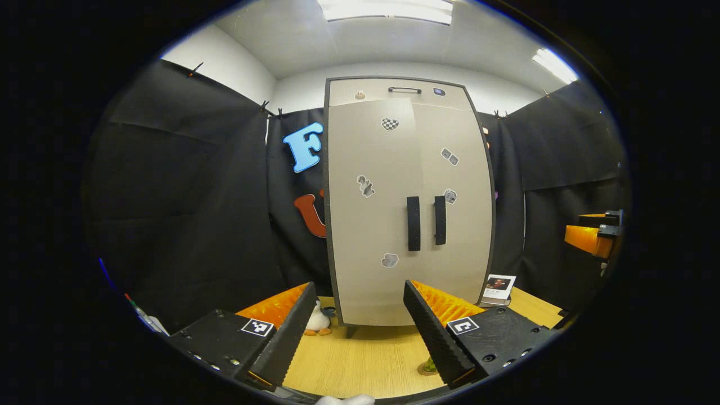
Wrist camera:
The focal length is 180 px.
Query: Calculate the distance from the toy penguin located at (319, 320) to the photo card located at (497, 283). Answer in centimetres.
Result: It comes to 81.0 centimetres.
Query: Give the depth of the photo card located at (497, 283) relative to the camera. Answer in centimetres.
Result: It's about 58.4 centimetres away.
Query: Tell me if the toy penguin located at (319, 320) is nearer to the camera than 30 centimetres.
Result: no
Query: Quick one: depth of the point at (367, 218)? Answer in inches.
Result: The point at (367, 218) sits about 17.8 inches away.
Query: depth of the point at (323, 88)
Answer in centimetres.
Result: I'd say 133.1 centimetres.
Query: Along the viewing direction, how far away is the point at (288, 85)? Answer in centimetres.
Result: Roughly 133.3 centimetres.
